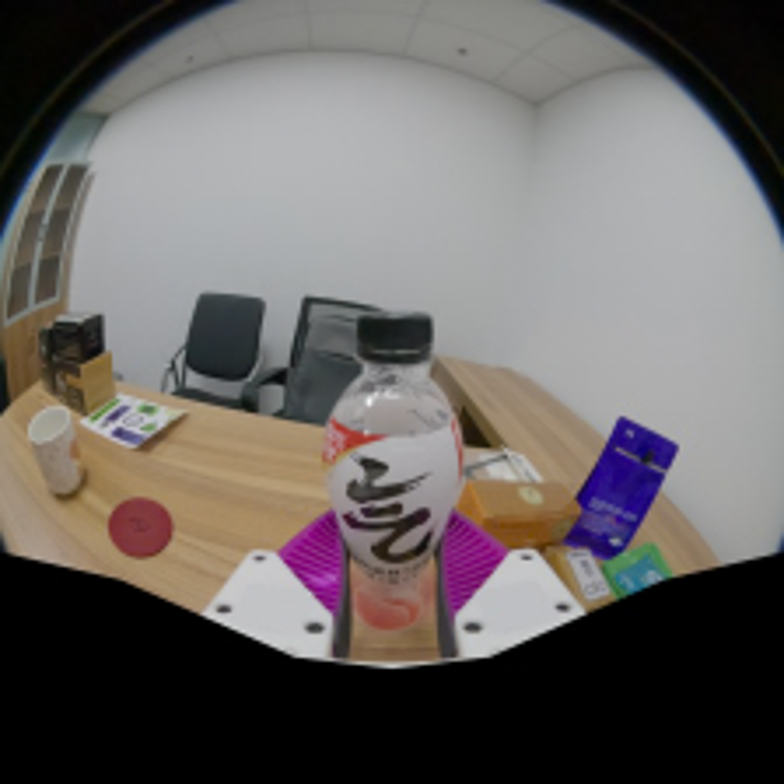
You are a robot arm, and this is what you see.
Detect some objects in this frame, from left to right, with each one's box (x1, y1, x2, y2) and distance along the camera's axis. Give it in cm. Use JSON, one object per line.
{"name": "black office chair", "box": [161, 294, 266, 413], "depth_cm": 121.9}
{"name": "black office chair", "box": [259, 298, 378, 424], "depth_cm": 104.8}
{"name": "brown box", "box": [458, 480, 581, 550], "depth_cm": 29.3}
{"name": "white and purple package", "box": [564, 416, 679, 560], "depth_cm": 31.4}

